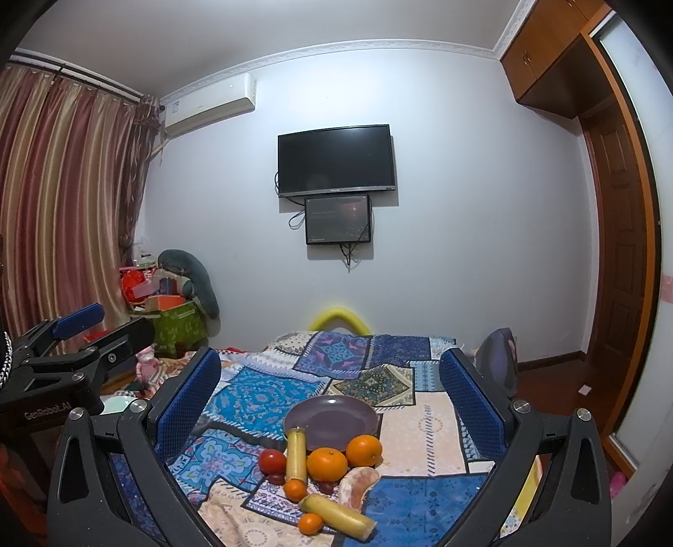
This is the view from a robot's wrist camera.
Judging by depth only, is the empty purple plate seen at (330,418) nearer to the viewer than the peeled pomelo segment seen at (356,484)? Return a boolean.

false

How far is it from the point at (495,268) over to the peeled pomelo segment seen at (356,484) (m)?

1.57

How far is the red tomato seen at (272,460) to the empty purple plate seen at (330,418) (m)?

0.19

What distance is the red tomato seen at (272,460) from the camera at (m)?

0.35

